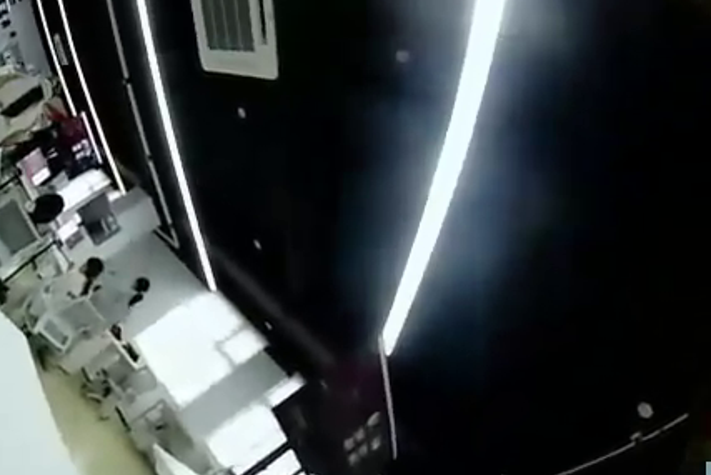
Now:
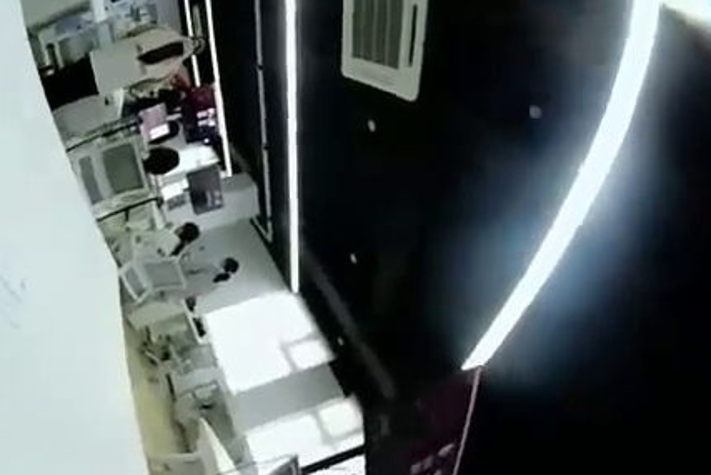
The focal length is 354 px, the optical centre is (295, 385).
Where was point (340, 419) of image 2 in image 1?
hidden
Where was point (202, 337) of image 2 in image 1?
[136, 361]
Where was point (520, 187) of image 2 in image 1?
[400, 135]
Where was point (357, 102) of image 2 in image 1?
[223, 93]
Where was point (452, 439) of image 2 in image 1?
[378, 406]
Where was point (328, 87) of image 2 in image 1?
[193, 86]
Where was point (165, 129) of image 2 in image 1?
[46, 172]
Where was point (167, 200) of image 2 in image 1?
[65, 241]
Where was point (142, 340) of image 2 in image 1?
[81, 383]
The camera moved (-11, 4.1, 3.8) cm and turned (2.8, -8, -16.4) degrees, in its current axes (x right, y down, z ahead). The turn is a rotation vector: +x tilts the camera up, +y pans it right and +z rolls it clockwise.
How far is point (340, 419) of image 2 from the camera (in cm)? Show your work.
Match in image 1: hidden, so can't triangulate
Depth: about 518.1 cm
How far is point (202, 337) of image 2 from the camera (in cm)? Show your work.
Match in image 1: (136, 361)
Lens distortion: too large to triangulate
Depth: about 494.0 cm
